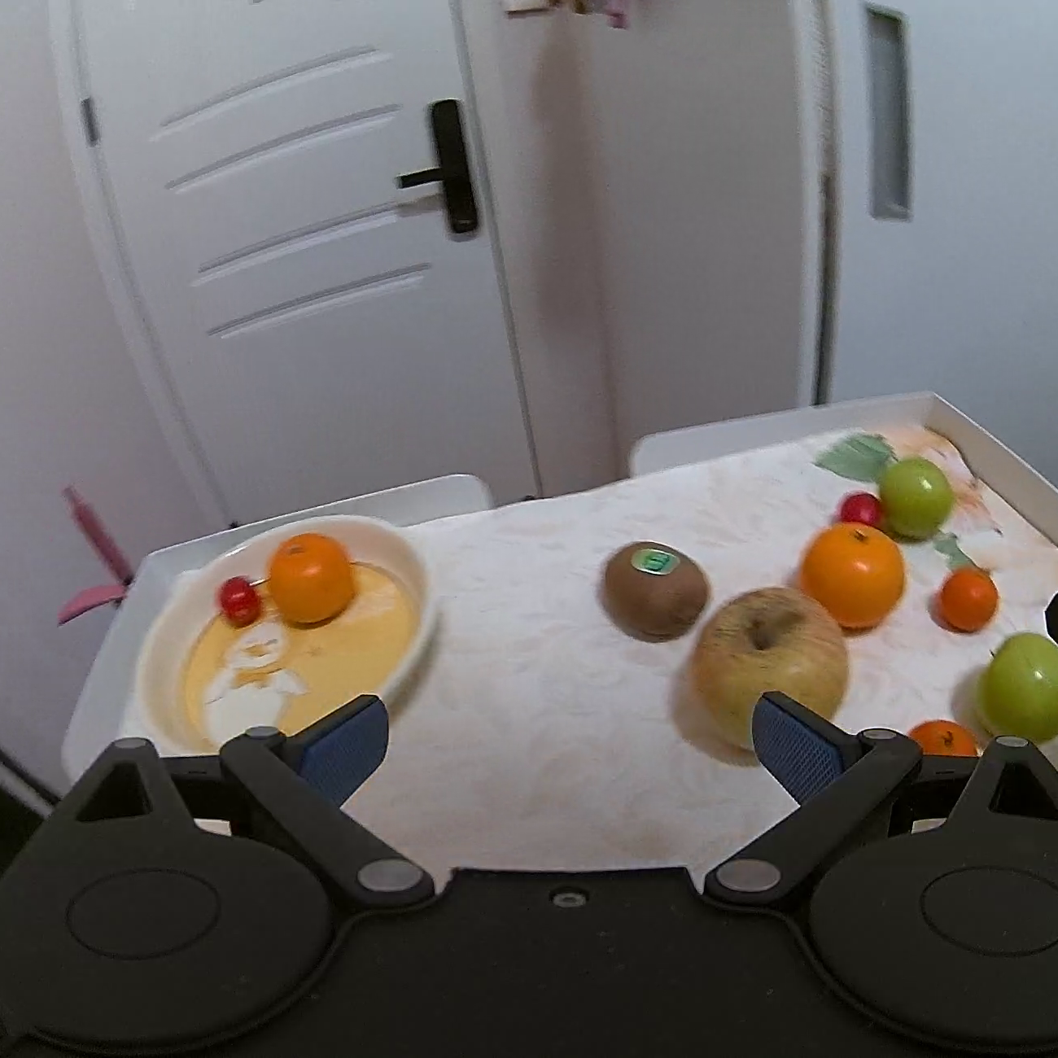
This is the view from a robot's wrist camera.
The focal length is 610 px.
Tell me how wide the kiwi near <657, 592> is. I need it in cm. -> I'd say 5.7 cm.
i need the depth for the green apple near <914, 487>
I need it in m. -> It's 0.338 m away.
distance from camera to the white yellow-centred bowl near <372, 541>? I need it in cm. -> About 38.3 cm from the camera.
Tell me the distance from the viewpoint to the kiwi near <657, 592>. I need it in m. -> 0.309 m from the camera.
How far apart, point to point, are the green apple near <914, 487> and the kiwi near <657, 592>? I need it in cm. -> ~18.6 cm
